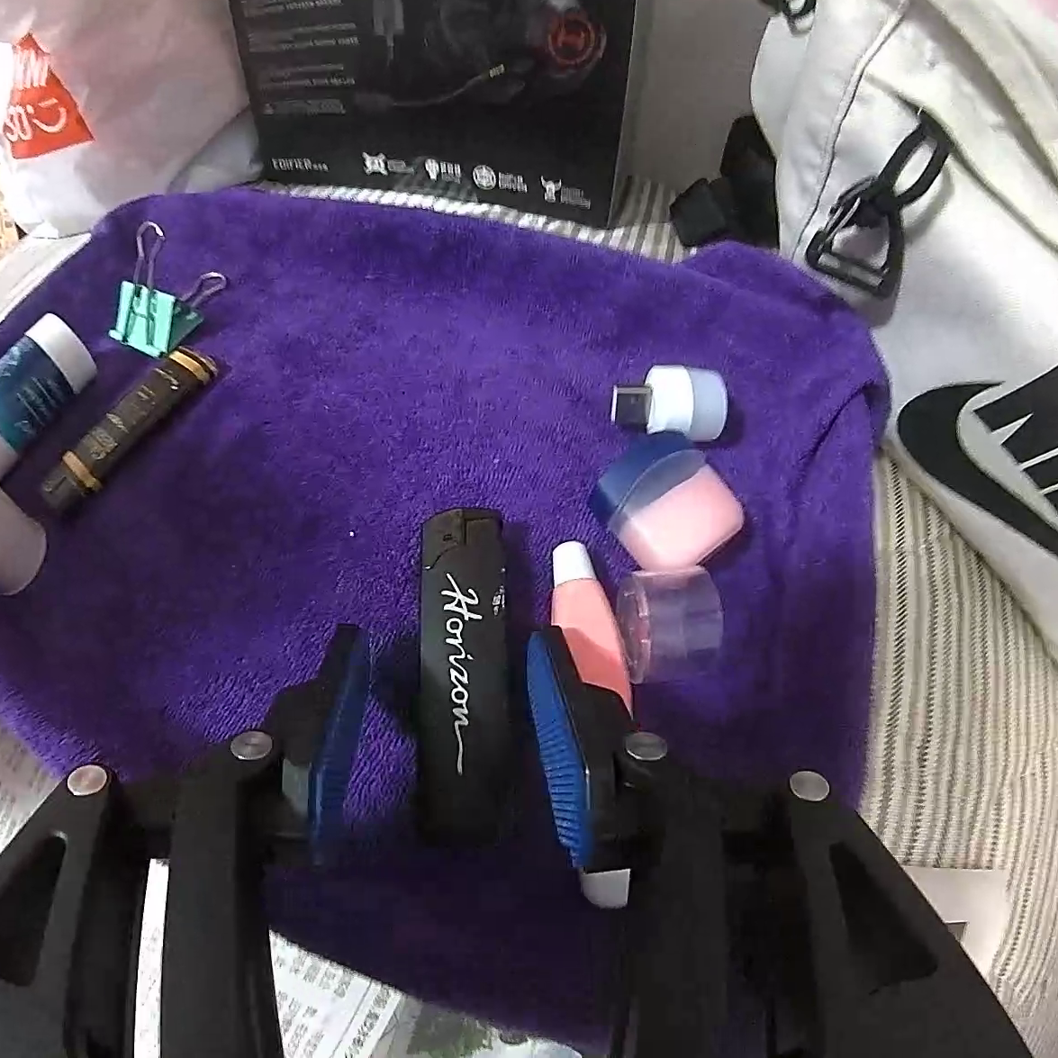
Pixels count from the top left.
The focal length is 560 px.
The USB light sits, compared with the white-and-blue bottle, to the right in the photo.
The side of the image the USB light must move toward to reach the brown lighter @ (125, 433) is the left.
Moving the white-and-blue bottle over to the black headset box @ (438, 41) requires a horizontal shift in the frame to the right.
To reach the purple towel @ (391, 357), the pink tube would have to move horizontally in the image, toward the left.
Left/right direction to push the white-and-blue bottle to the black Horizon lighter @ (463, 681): right.
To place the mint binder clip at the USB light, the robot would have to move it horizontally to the right in the image.
